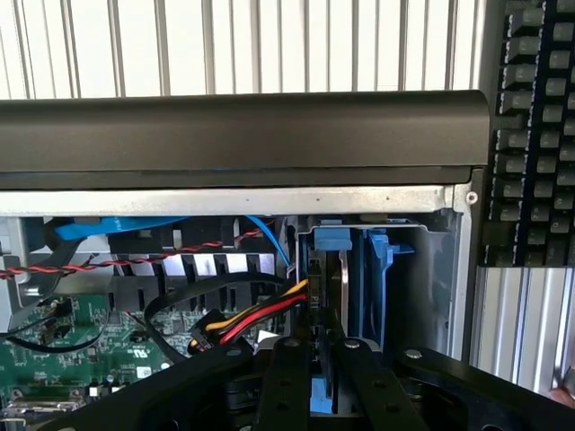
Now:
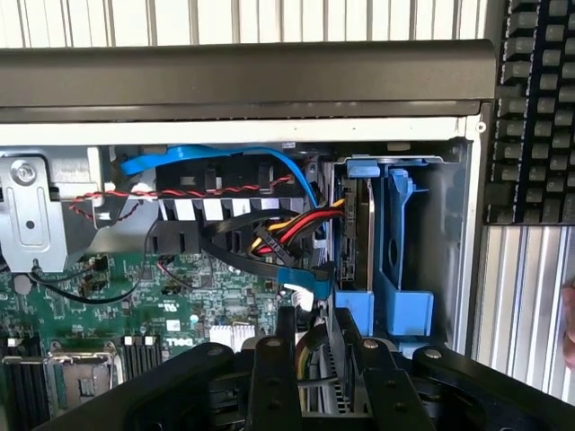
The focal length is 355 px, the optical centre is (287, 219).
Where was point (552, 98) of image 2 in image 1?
[557, 131]
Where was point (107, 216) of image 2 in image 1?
[35, 292]
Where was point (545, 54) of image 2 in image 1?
[549, 83]
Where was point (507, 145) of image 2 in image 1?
[506, 183]
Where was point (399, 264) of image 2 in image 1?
[380, 332]
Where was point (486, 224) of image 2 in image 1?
[484, 265]
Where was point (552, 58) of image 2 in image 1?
[556, 88]
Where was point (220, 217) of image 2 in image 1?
[182, 273]
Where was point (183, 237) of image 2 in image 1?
[142, 293]
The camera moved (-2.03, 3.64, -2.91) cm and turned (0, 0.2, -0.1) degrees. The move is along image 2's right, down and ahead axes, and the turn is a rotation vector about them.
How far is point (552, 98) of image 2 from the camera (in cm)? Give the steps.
Same point in image 1: (557, 131)
Lens distortion: small
Corrected for the turn = (557, 131) rotated by (0, -0.2, 0.1) degrees = (555, 132)
Parallax in y = 132 - 98 = 34 px
Pixels from centre = 132 - 219 = -87 px
Depth = (focal length * move down - pixels from centre * move ahead) / parallax = (355 * 3.64 - (-87) * (-2.91)) / 34 = (1292.2 - 253.17) / 34 = 1039.03 / 34 = 30.6 cm
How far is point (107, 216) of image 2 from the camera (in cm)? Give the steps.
Same point in image 1: (35, 292)
Lens distortion: small
Corrected for the turn = (35, 292) rotated by (0, -0.2, 0.1) degrees = (33, 292)
Parallax in y = 292 - 216 = 76 px
Pixels from centre = 292 - 219 = 73 px
Depth = (focal length * move down - pixels from centre * move ahead) / parallax = (355 * 3.64 - 73 * (-2.91)) / 76 = (1292.2 - (-212.43)) / 76 = 1504.63 / 76 = 19.8 cm
